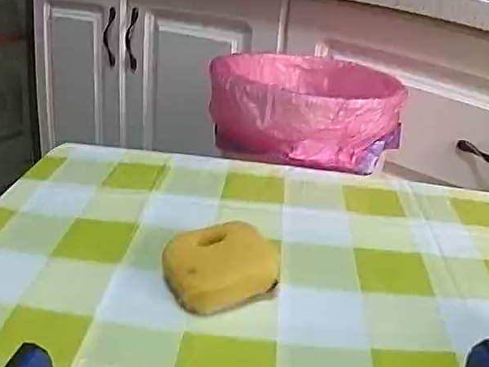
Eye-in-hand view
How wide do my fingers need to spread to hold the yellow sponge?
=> 0.075 m
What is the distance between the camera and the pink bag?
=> 0.512 m
